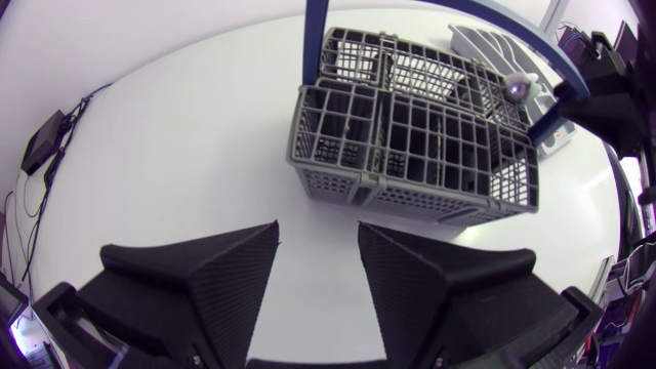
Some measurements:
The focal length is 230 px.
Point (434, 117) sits 16.6 centimeters from the camera.
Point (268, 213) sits 25.5 centimeters from the camera.
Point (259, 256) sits 8.7 centimeters from the camera.
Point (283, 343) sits 18.5 centimeters from the camera.
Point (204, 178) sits 27.6 centimeters from the camera.
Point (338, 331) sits 19.3 centimeters from the camera.
